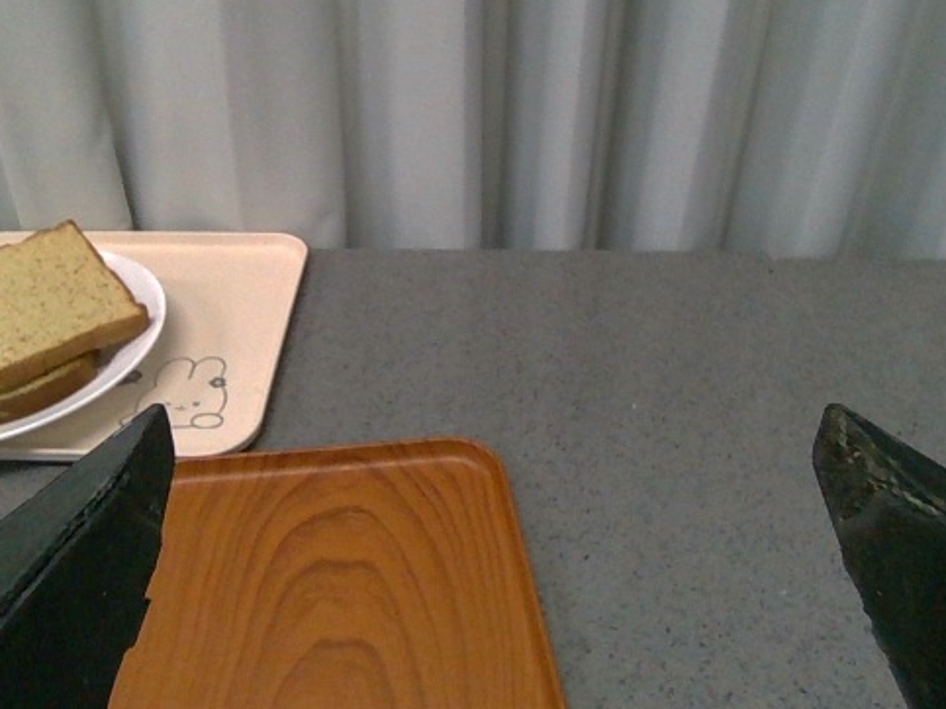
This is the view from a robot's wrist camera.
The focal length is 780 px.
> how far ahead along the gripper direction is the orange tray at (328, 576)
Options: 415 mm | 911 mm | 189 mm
189 mm
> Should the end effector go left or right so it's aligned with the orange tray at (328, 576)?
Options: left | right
left
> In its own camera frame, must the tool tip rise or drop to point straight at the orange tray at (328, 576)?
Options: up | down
down
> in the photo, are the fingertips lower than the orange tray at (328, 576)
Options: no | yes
no
